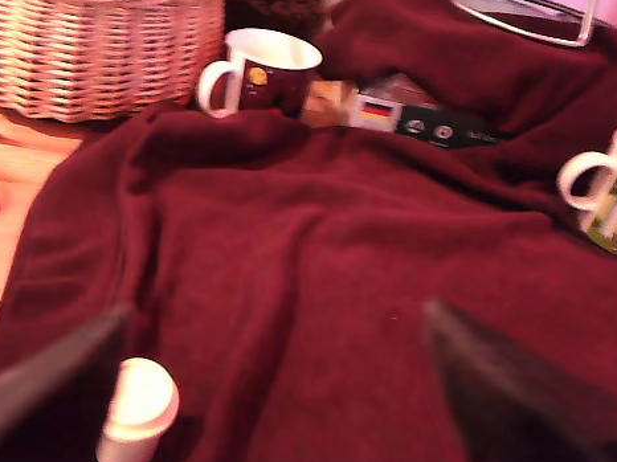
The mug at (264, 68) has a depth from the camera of 48.7 centimetres.
